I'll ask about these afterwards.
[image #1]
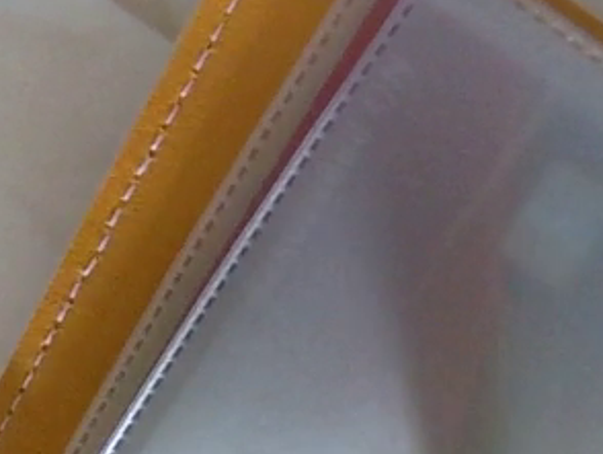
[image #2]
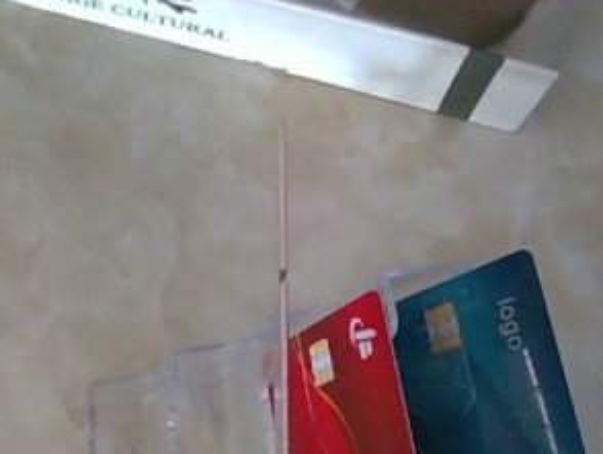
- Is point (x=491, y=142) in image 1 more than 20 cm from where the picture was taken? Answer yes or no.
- no
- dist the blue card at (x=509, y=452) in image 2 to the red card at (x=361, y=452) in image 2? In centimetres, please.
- Best guess: 3.4 cm.
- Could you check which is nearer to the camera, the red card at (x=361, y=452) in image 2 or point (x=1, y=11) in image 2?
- The red card at (x=361, y=452) in image 2, by the look of it.
